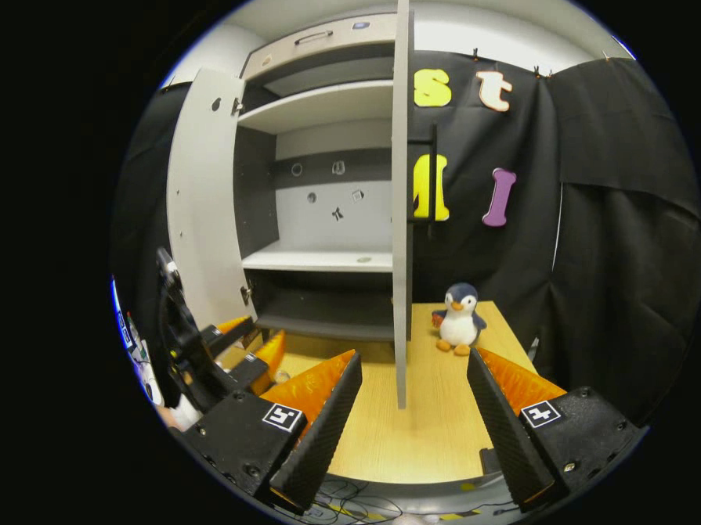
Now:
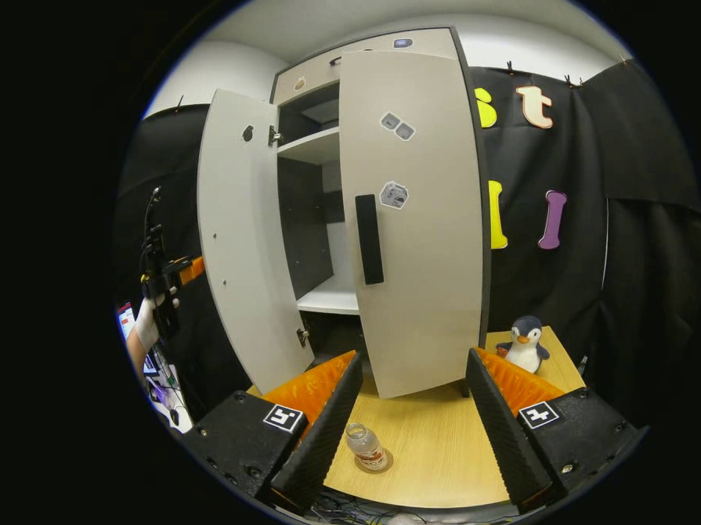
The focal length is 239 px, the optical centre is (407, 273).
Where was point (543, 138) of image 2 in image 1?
[498, 119]
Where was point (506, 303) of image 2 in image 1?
[447, 277]
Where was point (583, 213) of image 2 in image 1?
[535, 194]
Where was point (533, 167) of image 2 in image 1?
[483, 145]
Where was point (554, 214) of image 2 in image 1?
[502, 192]
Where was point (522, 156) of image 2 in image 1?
[472, 134]
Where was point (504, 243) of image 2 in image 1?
[445, 216]
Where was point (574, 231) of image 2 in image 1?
[524, 211]
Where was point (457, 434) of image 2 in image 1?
[391, 399]
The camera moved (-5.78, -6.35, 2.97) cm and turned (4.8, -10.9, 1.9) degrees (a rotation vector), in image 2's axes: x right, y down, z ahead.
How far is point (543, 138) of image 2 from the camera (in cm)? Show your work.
Same point in image 1: (498, 119)
Lens distortion: too large to triangulate
Depth ≈ 75.6 cm
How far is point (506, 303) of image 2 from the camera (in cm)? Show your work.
Same point in image 1: (447, 277)
Lens distortion: too large to triangulate
Depth ≈ 103.8 cm
